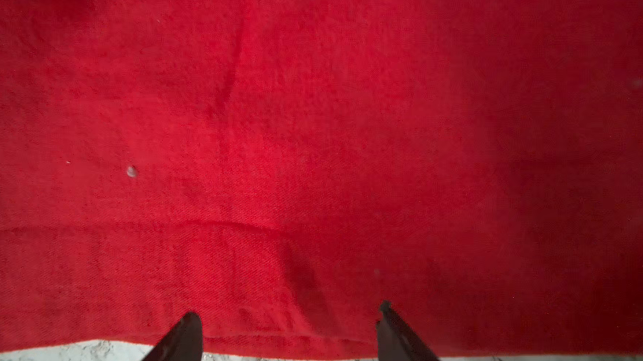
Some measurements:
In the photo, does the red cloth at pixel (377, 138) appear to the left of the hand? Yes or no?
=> No
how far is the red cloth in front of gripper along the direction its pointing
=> 6.1 centimetres
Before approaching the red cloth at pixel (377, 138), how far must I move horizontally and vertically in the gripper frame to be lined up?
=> Right: 4.4 centimetres; up: 5.3 centimetres
